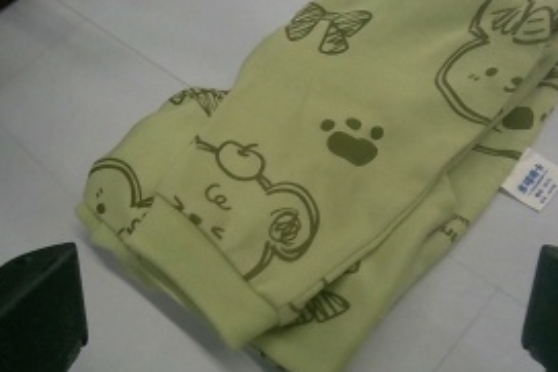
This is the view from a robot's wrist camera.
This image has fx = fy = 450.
What's the small white tag at (536,179)'s width? 0.020 m
What distance is the small white tag at (536,179) from the camera at? 0.201 m
Report the point-to-point distance between the small white tag at (536,179) and the green cloth at (282,198). 0.118 m
